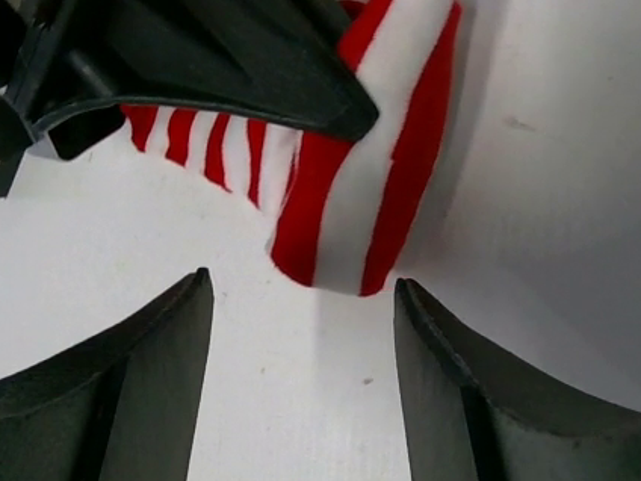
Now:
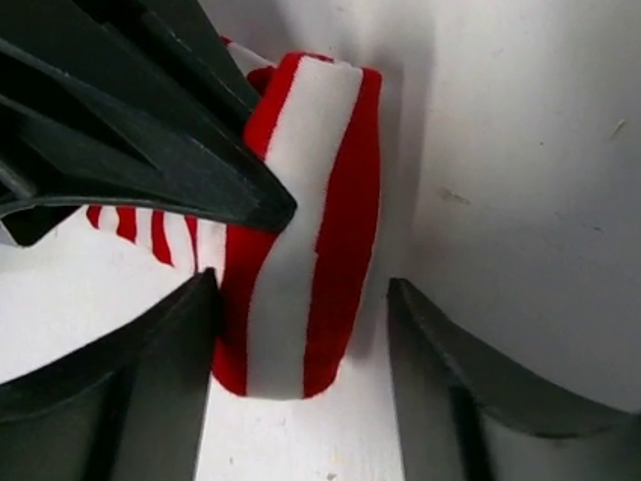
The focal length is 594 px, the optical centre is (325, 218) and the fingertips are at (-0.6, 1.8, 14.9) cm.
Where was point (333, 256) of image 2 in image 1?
[407, 165]
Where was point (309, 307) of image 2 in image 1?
[378, 209]
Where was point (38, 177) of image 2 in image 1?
[120, 78]
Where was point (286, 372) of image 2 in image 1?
[349, 268]
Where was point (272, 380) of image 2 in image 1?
[337, 273]
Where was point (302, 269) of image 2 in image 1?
[377, 174]
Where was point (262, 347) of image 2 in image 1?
[332, 240]
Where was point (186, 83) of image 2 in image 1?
out of view
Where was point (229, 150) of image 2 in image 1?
[324, 58]
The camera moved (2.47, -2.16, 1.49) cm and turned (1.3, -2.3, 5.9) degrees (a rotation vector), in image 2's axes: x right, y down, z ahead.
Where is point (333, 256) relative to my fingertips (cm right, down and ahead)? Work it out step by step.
Same point in image 1: (407, 165)
Lens distortion: small
With the camera's turn undone = (407, 165) rotated by (-1.3, 2.3, -5.9) degrees = (426, 169)
Disparity in x = 426 - 333 = 93 px
Pixels from centre = 426 - 325 = 101 px
Depth = (focal length · move right - pixels from centre · move ahead) / disparity = (594 · 2.47 - 101 · 1.49) / 93 = (1467.18 - 150.49) / 93 = 1316.69 / 93 = 14.2 cm
Right of the camera = (x - centre x) · depth / focal length = (333 - 325) · 14.2 / 594 = 0.2 cm
Down from the camera = (y - centre y) · depth / focal length = (256 - 218) · 14.2 / 594 = 0.9 cm
From the fingertips = (right, down, depth) - fingertips = (0.2, 0.9, 14.2) - (-0.6, 1.8, 14.9) = (0.8, -0.9, -0.7) cm
Between the fingers? maybe
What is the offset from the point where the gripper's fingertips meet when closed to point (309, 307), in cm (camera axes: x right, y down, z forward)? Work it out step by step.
Same point in image 1: (378, 209)
Lens distortion: small
With the camera's turn undone = (378, 209) rotated by (-1.3, 2.3, -5.9) degrees = (402, 216)
Disparity in x = 402 - 309 = 93 px
Pixels from centre = 402 - 325 = 77 px
Depth = (focal length · move right - pixels from centre · move ahead) / disparity = (594 · 2.47 - 77 · 1.49) / 93 = (1467.18 - 114.73) / 93 = 1352.45 / 93 = 14.5 cm
Right of the camera = (x - centre x) · depth / focal length = (309 - 325) · 14.5 / 594 = -0.4 cm
Down from the camera = (y - centre y) · depth / focal length = (307 - 218) · 14.5 / 594 = 2.2 cm
From the fingertips = (right, down, depth) - fingertips = (-0.4, 2.2, 14.5) - (-0.6, 1.8, 14.9) = (0.2, 0.4, -0.4) cm
Between the fingers? yes
